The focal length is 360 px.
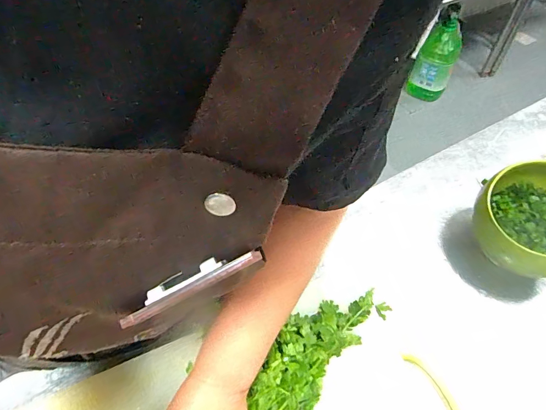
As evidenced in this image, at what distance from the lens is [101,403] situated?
0.392 meters

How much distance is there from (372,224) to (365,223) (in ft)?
0.036

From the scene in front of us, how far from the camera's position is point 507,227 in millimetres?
430

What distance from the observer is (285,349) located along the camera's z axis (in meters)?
0.366

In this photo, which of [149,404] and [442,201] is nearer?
[149,404]

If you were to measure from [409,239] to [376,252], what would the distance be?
5.3 cm

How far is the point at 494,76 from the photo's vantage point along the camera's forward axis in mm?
1863

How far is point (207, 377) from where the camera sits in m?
0.316

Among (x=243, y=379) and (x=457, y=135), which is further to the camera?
(x=457, y=135)

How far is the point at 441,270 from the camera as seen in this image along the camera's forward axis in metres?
0.484

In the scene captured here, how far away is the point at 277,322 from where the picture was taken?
31.9 cm

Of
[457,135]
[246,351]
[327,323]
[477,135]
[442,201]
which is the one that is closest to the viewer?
[246,351]

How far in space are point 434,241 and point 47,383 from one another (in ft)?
1.616

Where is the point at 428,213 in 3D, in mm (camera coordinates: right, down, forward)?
(228, 13, 517)

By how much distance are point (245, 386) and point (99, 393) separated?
0.578 feet

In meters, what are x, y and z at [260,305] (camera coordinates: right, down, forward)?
(-0.009, 0.085, 0.309)

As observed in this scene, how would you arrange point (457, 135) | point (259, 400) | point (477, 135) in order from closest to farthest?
point (259, 400) < point (477, 135) < point (457, 135)

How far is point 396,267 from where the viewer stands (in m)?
0.519

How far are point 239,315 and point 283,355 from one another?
0.080m

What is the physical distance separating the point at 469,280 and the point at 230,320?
324 mm

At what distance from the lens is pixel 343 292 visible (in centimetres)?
54.9

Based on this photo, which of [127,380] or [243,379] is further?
[127,380]

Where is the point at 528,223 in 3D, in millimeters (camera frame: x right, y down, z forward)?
(314, 23, 428)
